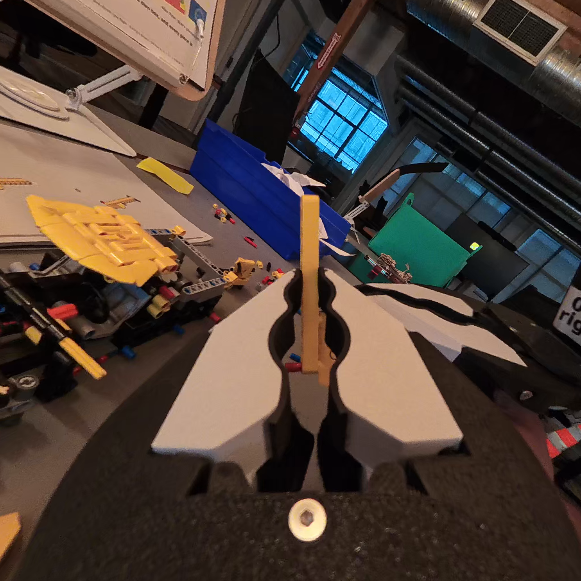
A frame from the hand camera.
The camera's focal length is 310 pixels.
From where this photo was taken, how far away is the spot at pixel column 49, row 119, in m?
0.424 m.
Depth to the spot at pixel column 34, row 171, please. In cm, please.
31.2 cm.
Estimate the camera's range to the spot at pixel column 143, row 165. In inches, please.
19.6 in.
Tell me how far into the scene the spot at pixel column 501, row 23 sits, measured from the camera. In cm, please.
269.5 cm.
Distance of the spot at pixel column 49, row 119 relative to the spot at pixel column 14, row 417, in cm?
42.3 cm.
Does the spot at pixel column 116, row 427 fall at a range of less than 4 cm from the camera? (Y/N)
N.
